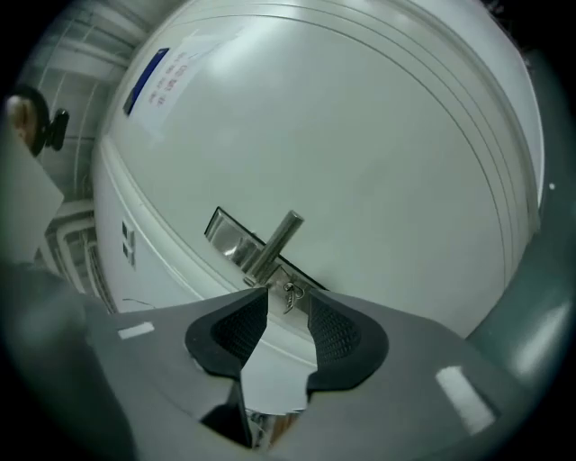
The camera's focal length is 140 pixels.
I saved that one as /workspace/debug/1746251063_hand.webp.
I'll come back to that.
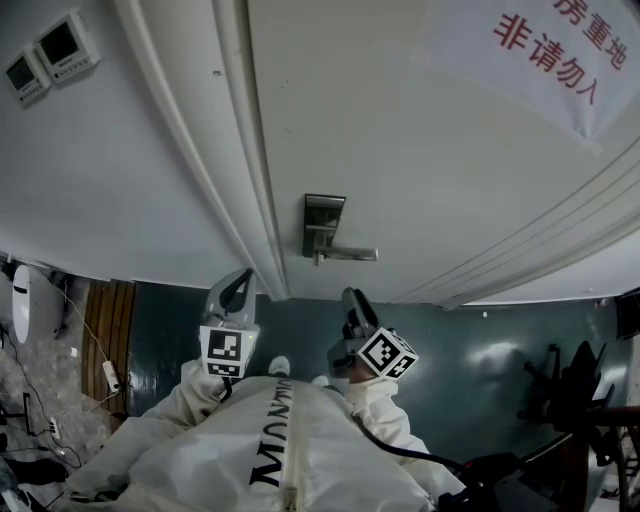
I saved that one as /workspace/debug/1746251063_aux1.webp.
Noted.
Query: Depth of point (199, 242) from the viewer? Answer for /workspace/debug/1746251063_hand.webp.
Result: 0.248 metres
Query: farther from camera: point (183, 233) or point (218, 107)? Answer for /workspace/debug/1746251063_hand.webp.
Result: point (183, 233)
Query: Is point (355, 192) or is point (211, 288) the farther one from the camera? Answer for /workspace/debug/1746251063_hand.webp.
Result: point (211, 288)
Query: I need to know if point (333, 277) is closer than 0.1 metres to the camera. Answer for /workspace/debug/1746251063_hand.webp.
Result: no
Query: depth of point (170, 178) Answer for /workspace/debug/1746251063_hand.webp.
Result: 0.227 metres
